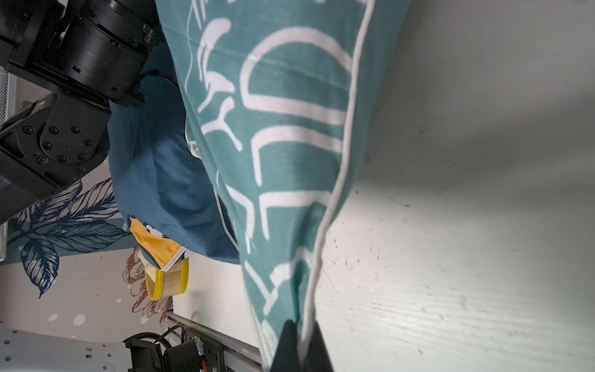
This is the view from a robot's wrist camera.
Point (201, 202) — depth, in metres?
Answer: Looks like 0.335 metres.
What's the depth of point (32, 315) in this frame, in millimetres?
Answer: I'd say 583 millimetres.
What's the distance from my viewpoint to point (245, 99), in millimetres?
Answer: 90 millimetres from the camera.
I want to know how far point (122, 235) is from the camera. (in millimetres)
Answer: Somewhere near 726 millimetres.
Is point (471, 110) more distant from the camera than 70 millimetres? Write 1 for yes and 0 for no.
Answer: 1
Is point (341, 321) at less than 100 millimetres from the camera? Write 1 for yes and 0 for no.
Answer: 0
